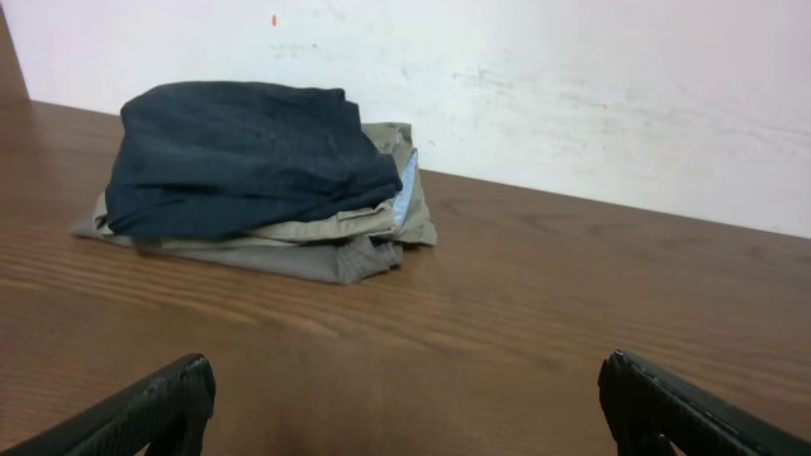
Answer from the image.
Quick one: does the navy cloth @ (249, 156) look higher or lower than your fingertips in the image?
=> In the image, the navy cloth @ (249, 156) appears higher than the fingertips.
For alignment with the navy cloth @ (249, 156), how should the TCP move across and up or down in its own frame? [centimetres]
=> The gripper should go 14.8 cm left and 3.5 cm down.
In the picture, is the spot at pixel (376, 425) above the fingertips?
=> No.
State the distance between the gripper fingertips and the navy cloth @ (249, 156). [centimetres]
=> Something like 33.7 cm.
